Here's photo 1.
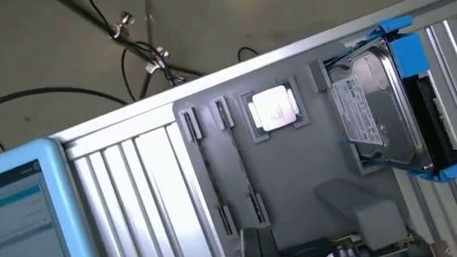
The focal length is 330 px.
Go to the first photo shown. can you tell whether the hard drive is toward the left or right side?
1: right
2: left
1
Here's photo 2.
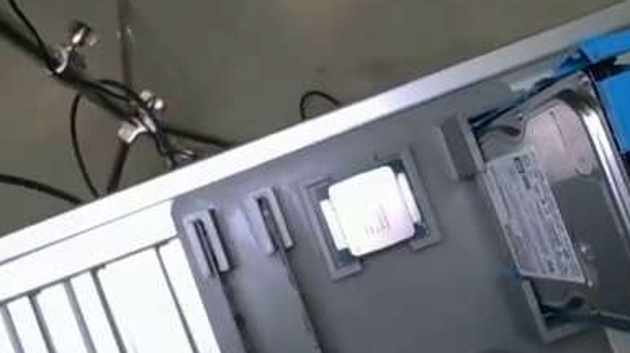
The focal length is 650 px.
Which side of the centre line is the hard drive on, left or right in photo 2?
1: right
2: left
1
